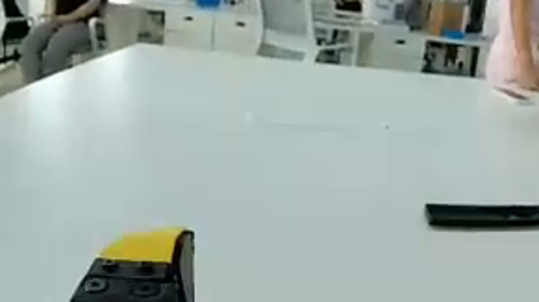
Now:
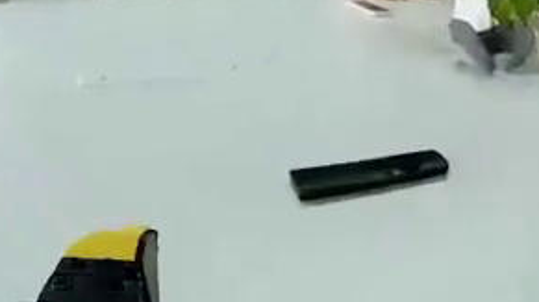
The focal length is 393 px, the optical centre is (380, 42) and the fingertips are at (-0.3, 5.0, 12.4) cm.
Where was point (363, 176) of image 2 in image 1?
[485, 216]
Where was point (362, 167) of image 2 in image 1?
[484, 210]
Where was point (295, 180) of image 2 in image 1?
[428, 211]
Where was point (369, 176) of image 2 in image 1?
[489, 217]
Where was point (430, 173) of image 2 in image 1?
out of view
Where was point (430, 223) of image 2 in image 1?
[533, 258]
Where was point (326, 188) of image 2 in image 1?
[453, 220]
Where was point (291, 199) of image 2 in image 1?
[420, 228]
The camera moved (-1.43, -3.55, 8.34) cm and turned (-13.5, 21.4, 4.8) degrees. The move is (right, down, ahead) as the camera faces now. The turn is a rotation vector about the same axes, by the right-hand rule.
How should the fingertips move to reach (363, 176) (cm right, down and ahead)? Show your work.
Match in image 1: (485, 216)
Lens distortion: too large to triangulate
Depth ≈ 34.0 cm
Right of the camera ≈ -1.5 cm
Down from the camera ≈ 12.1 cm
From the fingertips = (right, down, depth) − fingertips = (-1.5, 12.1, 34.0) − (-0.3, 5.0, 12.4) = (-1.2, 7.1, 21.6) cm
Between the fingers? no
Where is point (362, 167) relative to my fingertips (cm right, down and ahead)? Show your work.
Match in image 1: (484, 210)
Lens distortion: too large to triangulate
Depth ≈ 35.3 cm
Right of the camera ≈ -1.7 cm
Down from the camera ≈ 11.7 cm
From the fingertips = (right, down, depth) − fingertips = (-1.7, 11.7, 35.3) − (-0.3, 5.0, 12.4) = (-1.4, 6.7, 22.9) cm
Between the fingers? no
